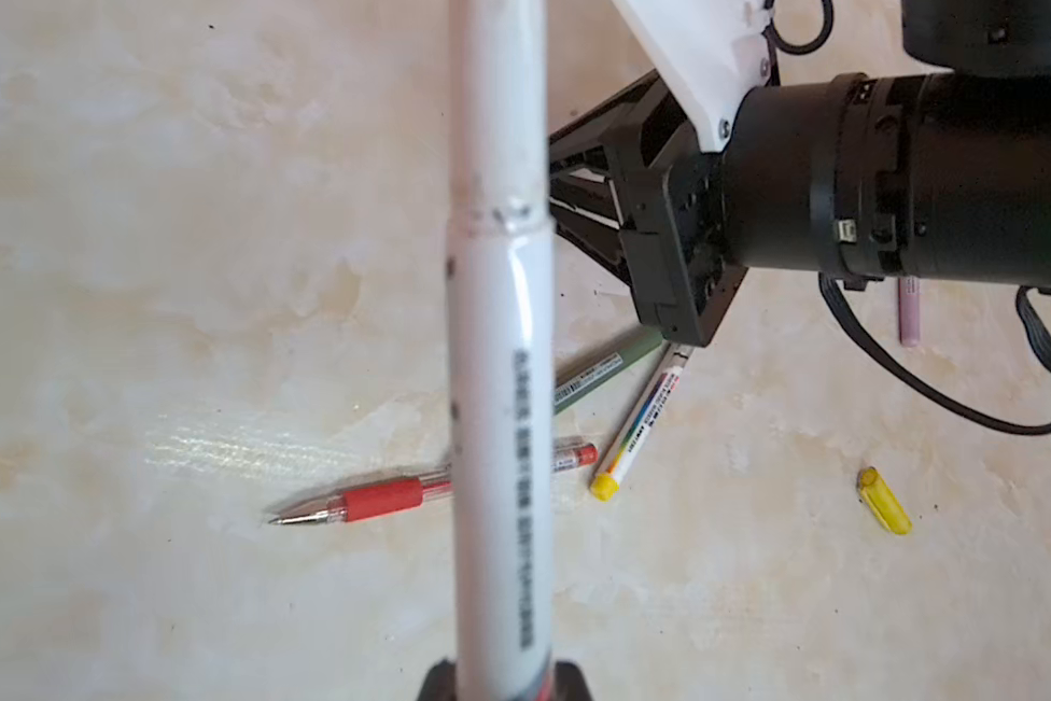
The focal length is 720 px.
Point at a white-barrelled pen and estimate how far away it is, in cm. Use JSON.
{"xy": [498, 263], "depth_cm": 6.7}
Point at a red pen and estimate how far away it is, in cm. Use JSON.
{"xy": [390, 496], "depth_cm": 26.3}
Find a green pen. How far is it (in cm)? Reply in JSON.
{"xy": [619, 358], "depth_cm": 32.6}
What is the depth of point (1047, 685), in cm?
47.7
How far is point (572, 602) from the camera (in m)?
0.303
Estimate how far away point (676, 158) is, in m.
0.218
